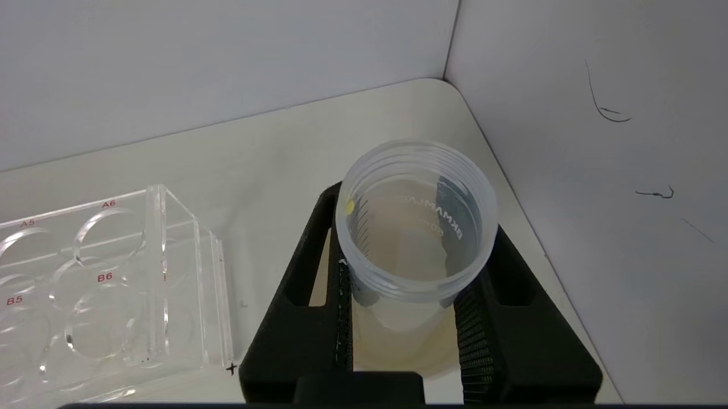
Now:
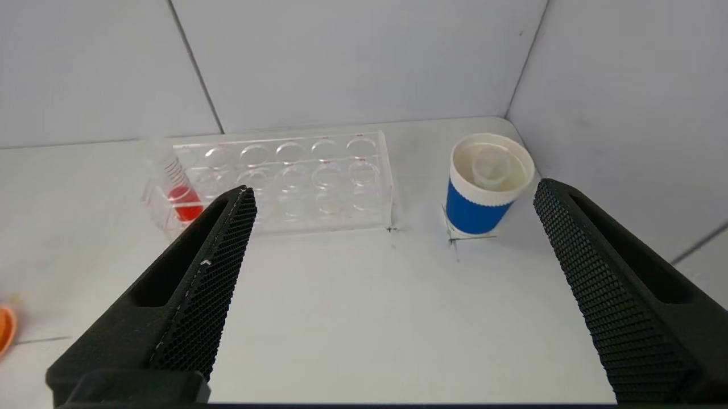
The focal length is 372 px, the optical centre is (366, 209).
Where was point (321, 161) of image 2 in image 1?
[25, 282]
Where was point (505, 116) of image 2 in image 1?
[443, 76]
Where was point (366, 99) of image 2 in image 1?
[168, 88]
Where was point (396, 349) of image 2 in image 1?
out of view
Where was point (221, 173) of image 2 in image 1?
out of view
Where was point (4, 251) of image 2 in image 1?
out of view
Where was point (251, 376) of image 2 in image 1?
out of view
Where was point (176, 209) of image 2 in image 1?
out of view
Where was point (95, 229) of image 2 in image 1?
out of view
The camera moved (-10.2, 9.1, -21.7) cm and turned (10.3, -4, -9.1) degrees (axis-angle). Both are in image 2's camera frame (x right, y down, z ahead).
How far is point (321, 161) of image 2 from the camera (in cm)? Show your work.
Match in image 1: (25, 282)
Lens distortion: small
With the camera's turn undone = (25, 282) rotated by (-10.3, 4, 9.1) degrees = (46, 295)
Shift in x = 46 - 321 = -275 px
Pixels from centre = 46 - 366 = -320 px
Depth = (focal length × move right - pixels from centre × move ahead) / shift = (372 × (-10.2) - (-320) × (-21.7)) / (-275) = (-3794.4 - 6944) / (-275) = -10738.4 / (-275) = 39.0 cm
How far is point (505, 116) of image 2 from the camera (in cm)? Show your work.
Match in image 1: (443, 76)
Lens distortion: small
With the camera's turn undone = (443, 76) rotated by (-10.3, 4, 9.1) degrees = (481, 161)
Shift in y = 161 - 116 = 45 px
Pixels from centre = 161 - 209 = -48 px
Depth = (focal length × move down - pixels from centre × move ahead) / shift = (372 × 9.1 - (-48) × (-21.7)) / 45 = (3385.2 - 1041.6) / 45 = 2343.6 / 45 = 52.1 cm
